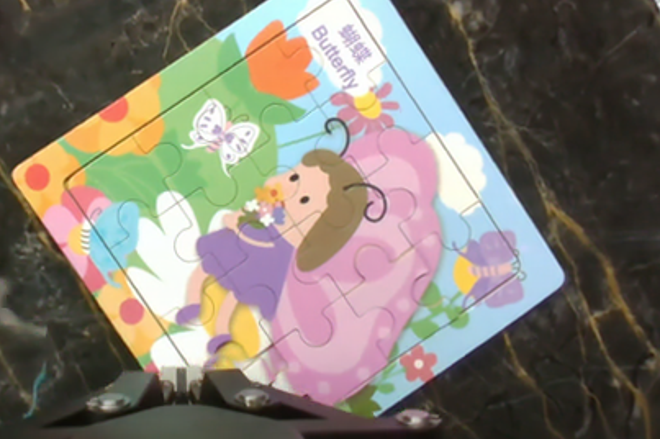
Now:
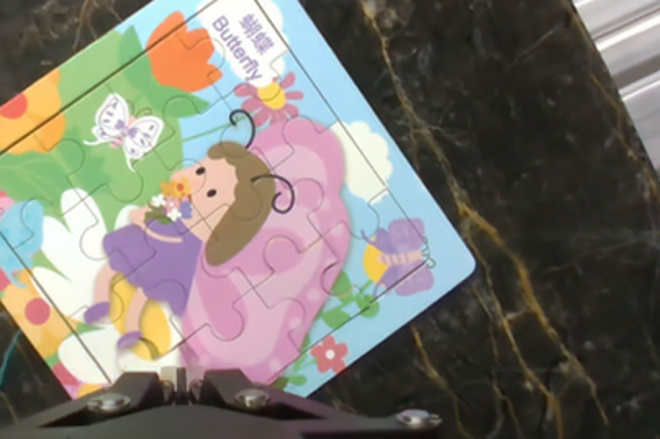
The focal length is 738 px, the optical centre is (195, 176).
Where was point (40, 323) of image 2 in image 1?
[133, 323]
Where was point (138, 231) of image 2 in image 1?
[231, 235]
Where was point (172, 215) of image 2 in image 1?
[265, 220]
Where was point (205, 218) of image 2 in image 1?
[297, 224]
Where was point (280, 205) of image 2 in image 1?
[372, 214]
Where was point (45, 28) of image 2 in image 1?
[135, 37]
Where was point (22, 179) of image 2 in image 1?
[120, 180]
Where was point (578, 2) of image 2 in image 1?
out of view
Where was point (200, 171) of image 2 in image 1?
[294, 177]
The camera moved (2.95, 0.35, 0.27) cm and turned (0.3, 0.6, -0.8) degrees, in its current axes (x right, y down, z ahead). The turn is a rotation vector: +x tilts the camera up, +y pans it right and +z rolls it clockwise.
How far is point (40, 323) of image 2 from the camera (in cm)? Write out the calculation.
Same point in image 1: (133, 323)
Lens distortion: small
Corrected for the turn = (133, 323) rotated by (-0.3, -0.6, 0.8) degrees = (123, 326)
Disparity in x = 123 - 40 = 83 px
Pixels from centre = 123 - 195 = -72 px
Depth = (focal length * move right - pixels from centre * move ahead) / disparity = (738 * 2.95 - (-72) * 0.27) / 83 = (2177.1 - (-19.44)) / 83 = 2196.54 / 83 = 26.5 cm
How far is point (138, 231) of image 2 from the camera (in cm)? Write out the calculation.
Same point in image 1: (231, 235)
Lens distortion: small
Corrected for the turn = (231, 235) rotated by (-0.3, -0.6, 0.8) degrees = (222, 239)
Disparity in x = 222 - 138 = 84 px
Pixels from centre = 222 - 195 = 27 px
Depth = (focal length * move right - pixels from centre * move ahead) / disparity = (738 * 2.95 - 27 * 0.27) / 84 = (2177.1 - 7.29) / 84 = 2169.81 / 84 = 25.8 cm
